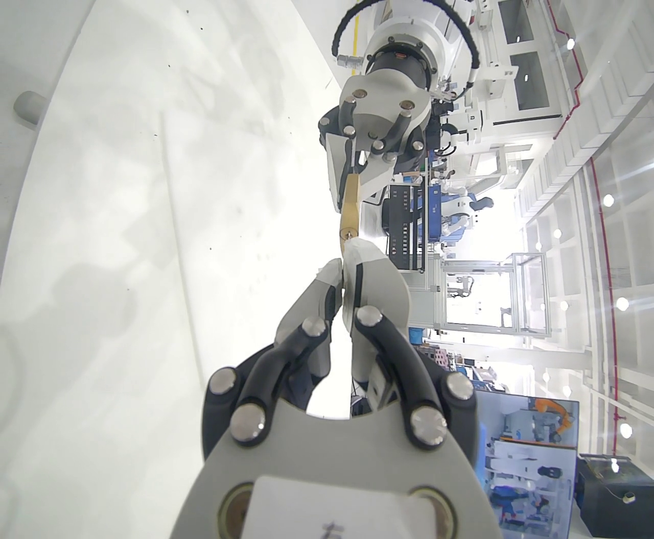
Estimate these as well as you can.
depth at pixel (534, 218):
5.59 metres.
pixel (580, 100) range from camera:
3.88 metres.
pixel (547, 231) distance from viewpoint:
5.21 metres.
pixel (365, 383) range from camera:
0.09 metres.
